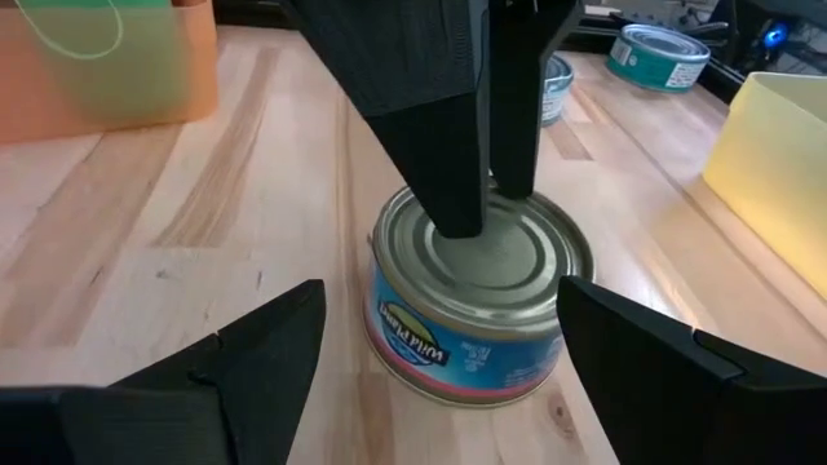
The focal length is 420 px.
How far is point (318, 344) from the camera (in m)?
0.100
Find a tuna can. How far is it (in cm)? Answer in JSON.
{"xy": [463, 331], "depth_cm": 12.3}
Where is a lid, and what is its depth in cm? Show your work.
Position in the image: (478, 282)
Edge pixels: (379, 261), (592, 267)
Apparent size = sqrt((592 - 379)**2 + (267 - 261)**2) = 213 px
True size ~ 7.3 cm
Depth = focal length * true size / apparent size = 420 * 7.3 / 213 = 14.4 cm
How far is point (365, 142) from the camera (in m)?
0.267
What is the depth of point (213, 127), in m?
0.259
